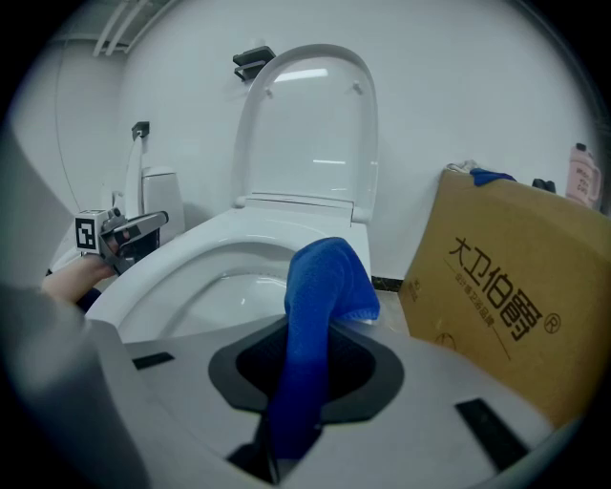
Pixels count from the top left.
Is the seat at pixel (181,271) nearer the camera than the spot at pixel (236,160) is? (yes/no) yes
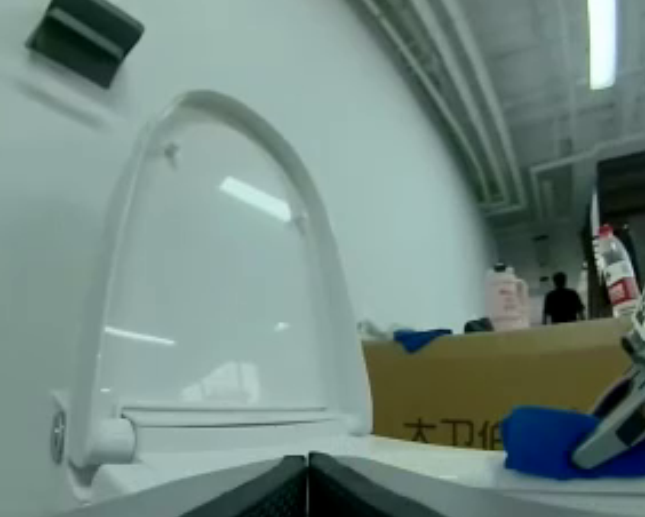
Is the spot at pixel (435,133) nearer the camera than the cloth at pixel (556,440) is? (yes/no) no
